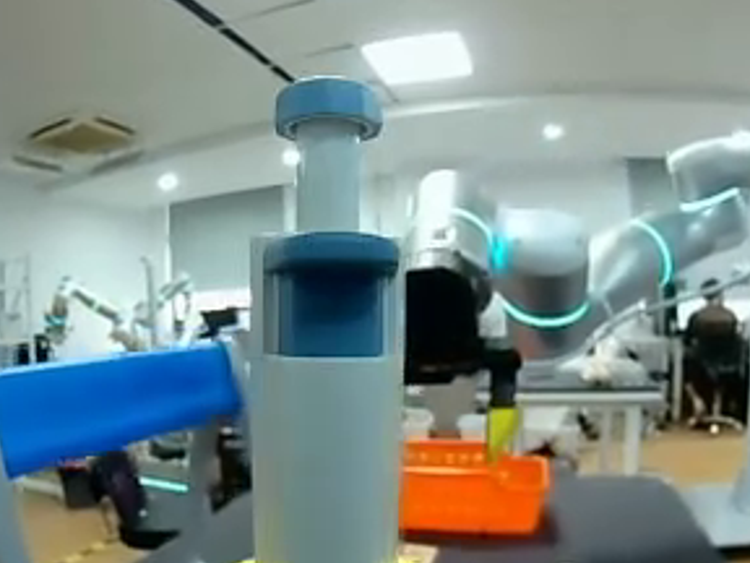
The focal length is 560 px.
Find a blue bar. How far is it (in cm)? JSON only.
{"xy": [61, 410], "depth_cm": 34.2}
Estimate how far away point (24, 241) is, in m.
4.766
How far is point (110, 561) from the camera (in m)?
2.267
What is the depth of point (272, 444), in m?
0.087
